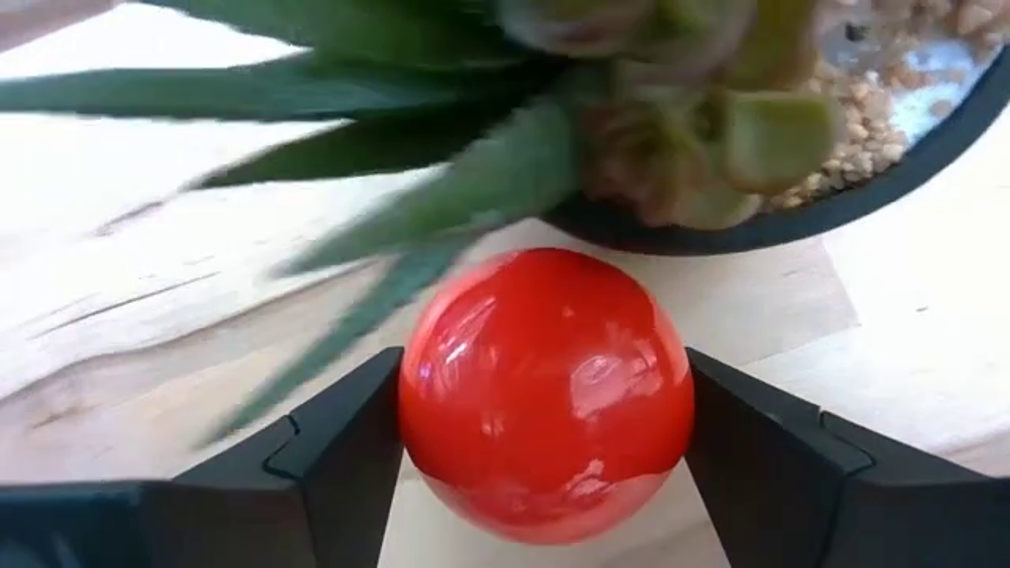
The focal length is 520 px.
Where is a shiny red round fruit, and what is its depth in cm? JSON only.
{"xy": [543, 379], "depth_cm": 8.0}
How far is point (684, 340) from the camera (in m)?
0.126
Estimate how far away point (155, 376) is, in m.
0.139
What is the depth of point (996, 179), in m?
0.124
